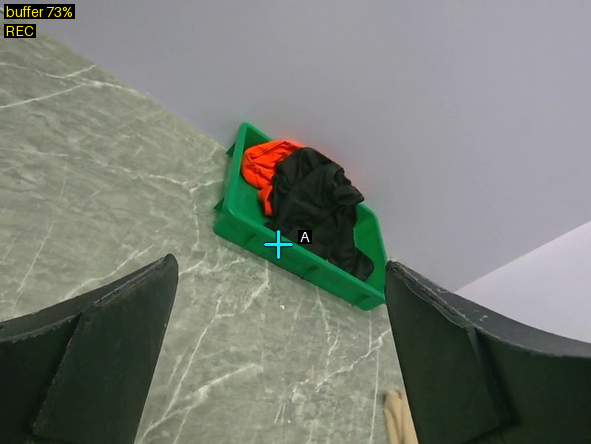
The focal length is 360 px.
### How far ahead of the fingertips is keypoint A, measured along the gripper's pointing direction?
9.3 inches

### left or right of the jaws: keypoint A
left

